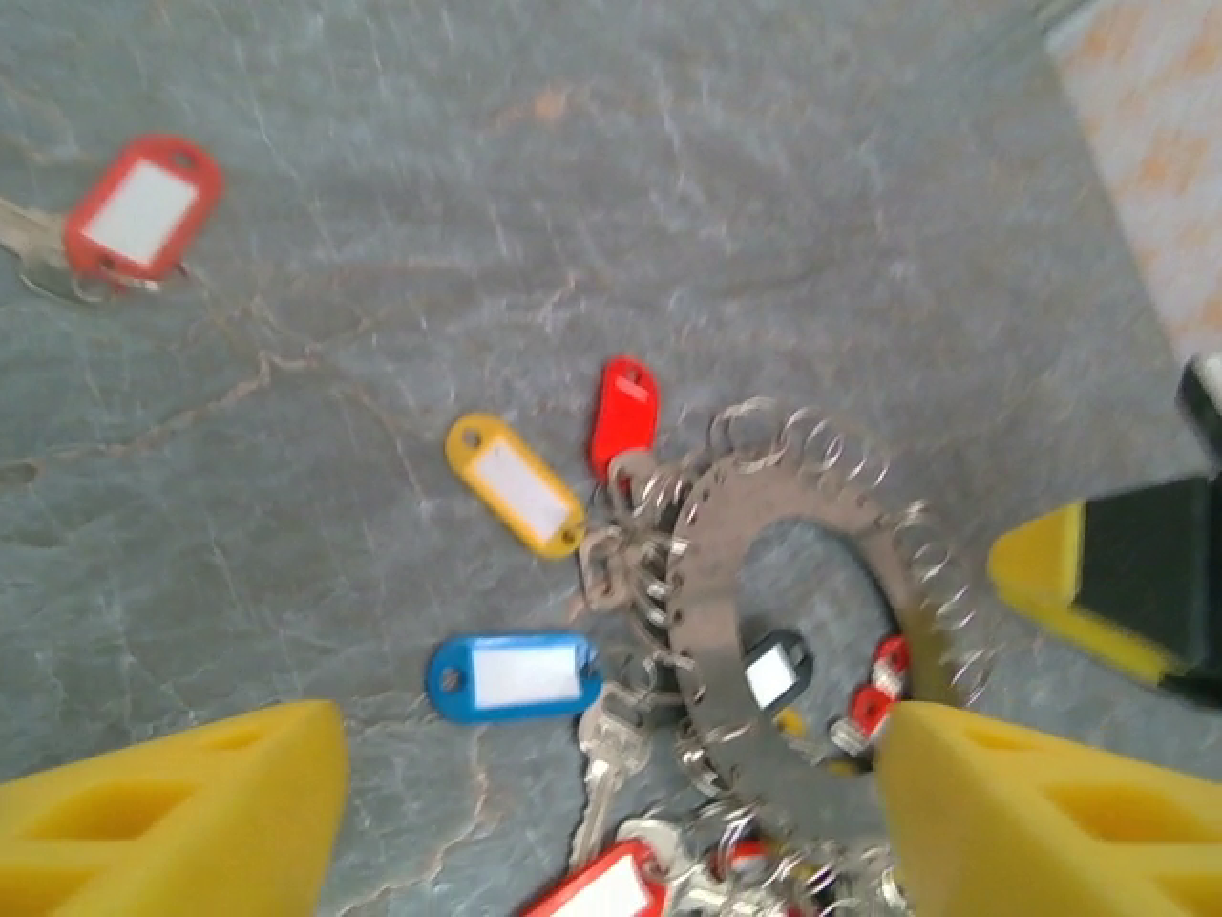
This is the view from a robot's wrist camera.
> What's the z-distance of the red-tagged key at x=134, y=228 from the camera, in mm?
175 millimetres
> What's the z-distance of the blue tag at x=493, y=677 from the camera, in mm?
189 millimetres
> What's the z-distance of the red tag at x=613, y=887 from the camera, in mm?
187 millimetres
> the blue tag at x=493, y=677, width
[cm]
2.1 centimetres
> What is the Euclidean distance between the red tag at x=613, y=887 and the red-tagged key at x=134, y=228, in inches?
7.8 inches
